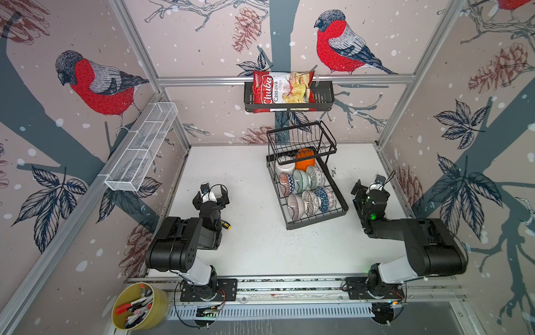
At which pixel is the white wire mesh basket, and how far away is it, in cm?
(129, 171), 71.7 cm
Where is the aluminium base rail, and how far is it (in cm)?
(299, 297), 73.5 cm
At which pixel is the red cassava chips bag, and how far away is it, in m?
(269, 88), 0.896 m
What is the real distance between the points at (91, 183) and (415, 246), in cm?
90.1
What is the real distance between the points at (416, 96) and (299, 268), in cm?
96.0
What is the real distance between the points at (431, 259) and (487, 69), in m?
0.62
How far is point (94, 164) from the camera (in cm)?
65.9
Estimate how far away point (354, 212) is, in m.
0.95
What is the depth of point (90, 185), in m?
0.62
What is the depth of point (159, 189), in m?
0.99
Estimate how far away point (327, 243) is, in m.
0.88
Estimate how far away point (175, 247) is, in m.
0.46
